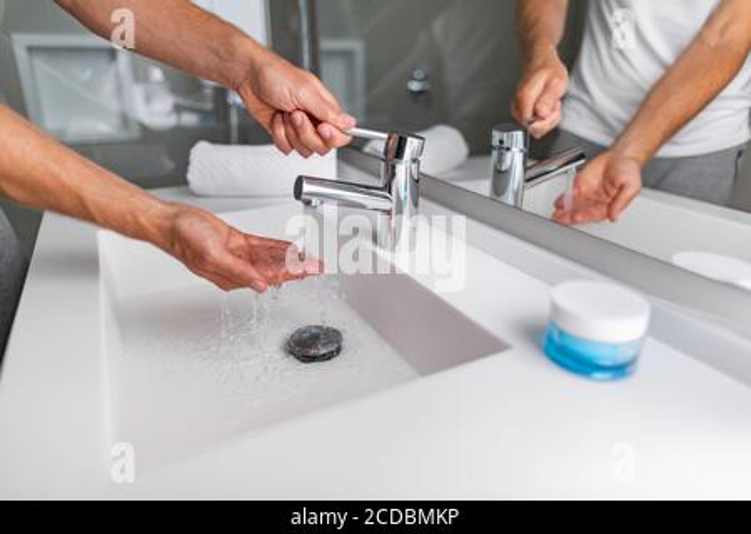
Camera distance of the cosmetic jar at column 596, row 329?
about 608 millimetres
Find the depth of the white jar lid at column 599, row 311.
about 614 millimetres
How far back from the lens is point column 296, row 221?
about 1046 millimetres
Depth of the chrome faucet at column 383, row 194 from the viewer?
about 870 millimetres
